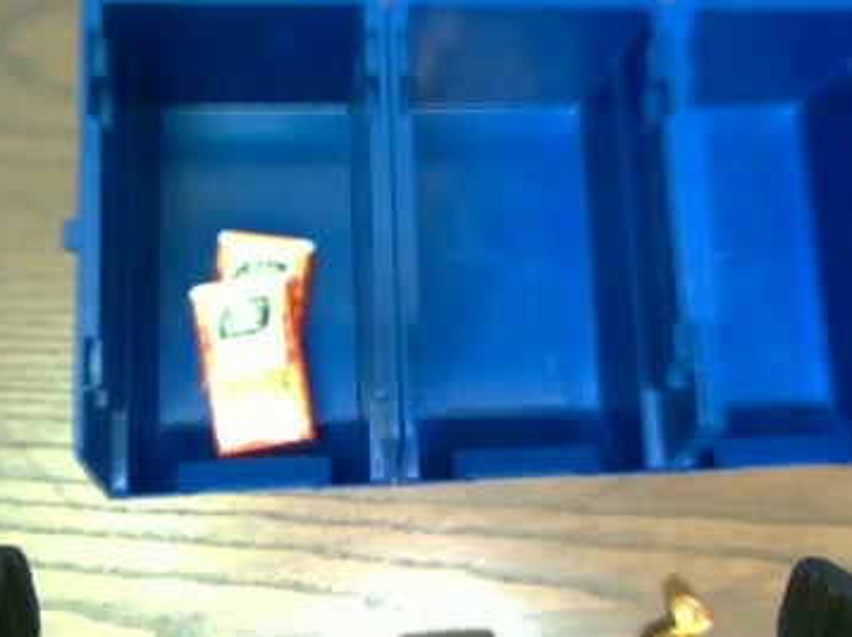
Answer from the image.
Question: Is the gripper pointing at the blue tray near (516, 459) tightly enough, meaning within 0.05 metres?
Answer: No.

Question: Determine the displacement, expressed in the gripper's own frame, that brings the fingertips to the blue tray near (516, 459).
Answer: Right: 0.035 metres, then down: 0.102 metres, then forward: 0.167 metres.

